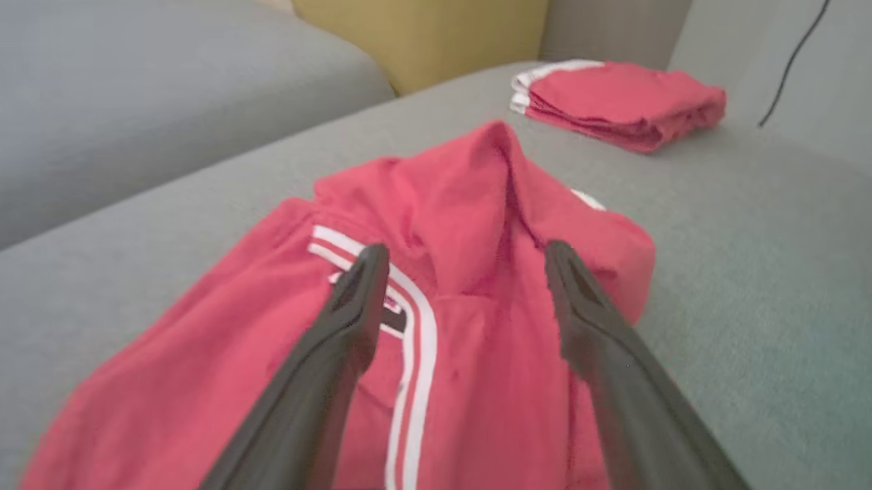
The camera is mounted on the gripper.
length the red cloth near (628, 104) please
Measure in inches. around 7.7 inches
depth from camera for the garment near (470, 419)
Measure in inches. The garment near (470, 419) sits about 4.7 inches away.
